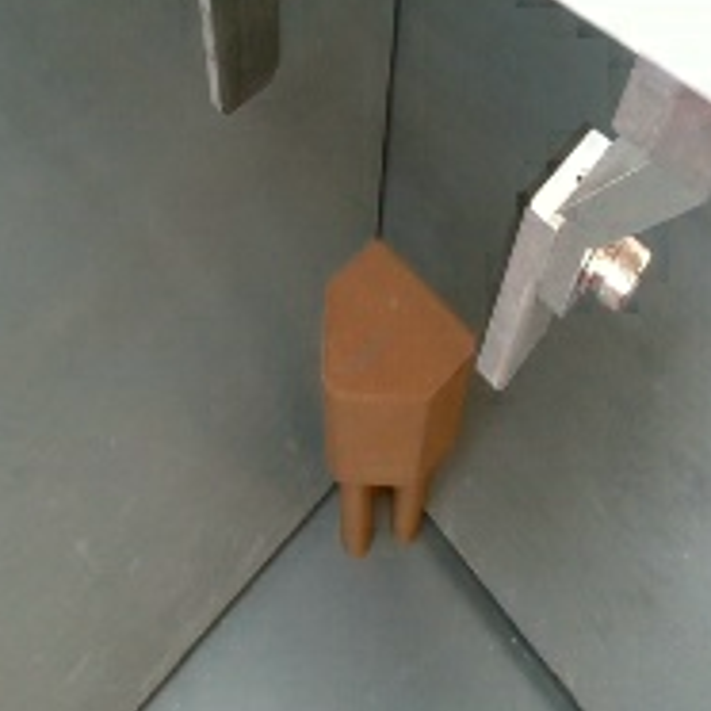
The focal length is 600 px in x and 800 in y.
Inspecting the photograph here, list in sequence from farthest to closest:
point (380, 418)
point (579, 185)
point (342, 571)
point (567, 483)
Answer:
point (342, 571)
point (567, 483)
point (380, 418)
point (579, 185)

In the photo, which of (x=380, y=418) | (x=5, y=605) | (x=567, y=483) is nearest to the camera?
(x=380, y=418)

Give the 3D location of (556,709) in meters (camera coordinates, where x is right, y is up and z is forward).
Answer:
(0.071, -0.094, 0.220)

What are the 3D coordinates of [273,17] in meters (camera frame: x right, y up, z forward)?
(-0.018, 0.055, 0.126)

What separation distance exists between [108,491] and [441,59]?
6.81 inches

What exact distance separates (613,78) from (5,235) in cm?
20.2

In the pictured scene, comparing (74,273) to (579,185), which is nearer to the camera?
(579,185)

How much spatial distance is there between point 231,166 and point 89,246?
0.054 m

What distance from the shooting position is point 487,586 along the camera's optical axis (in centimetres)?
22.7

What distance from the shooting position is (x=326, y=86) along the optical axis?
0.230 m

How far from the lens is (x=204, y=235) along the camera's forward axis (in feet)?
0.686

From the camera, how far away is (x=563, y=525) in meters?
0.213

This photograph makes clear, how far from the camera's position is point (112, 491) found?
200mm

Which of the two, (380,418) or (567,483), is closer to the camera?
(380,418)

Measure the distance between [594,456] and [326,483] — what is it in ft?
0.327

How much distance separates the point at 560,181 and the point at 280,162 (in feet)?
0.448

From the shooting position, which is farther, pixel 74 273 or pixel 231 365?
pixel 231 365

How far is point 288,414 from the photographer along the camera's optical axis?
0.761 feet

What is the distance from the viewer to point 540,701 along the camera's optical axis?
0.725 feet

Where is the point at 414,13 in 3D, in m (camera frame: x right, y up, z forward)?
(0.024, 0.105, 0.241)

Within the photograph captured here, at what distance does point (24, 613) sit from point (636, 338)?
0.687 feet

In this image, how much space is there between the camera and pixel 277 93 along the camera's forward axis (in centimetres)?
21.9

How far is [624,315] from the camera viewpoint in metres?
0.203
